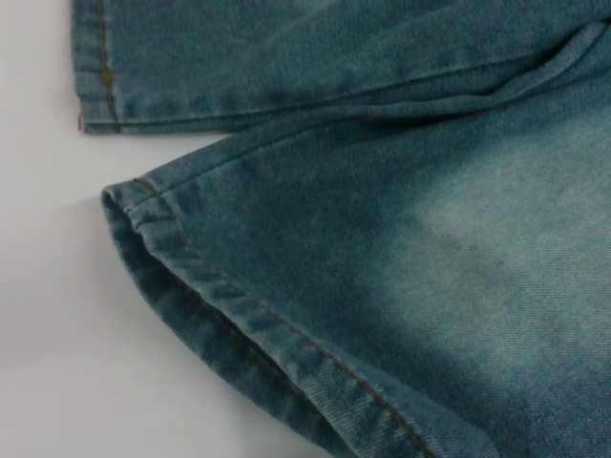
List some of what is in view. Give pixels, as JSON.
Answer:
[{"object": "shorts", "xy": [210, 306]}]

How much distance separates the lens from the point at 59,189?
0.832 ft

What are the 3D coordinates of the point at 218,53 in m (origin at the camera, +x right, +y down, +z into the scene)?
(-0.036, -0.079, 0.260)

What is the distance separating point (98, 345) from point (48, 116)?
10.5 centimetres

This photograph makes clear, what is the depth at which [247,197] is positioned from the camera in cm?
25.2

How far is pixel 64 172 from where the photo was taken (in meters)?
0.255

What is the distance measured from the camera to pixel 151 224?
0.790 ft

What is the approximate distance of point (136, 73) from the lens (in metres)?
0.260

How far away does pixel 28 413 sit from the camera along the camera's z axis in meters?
0.234

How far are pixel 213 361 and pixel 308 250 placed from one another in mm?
60

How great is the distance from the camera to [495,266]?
0.242 meters

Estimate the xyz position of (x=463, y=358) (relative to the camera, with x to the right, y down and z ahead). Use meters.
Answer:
(0.064, 0.050, 0.229)

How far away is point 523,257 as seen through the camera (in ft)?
0.799

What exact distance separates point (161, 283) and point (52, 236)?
5.3cm

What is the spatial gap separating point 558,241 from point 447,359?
0.231 feet
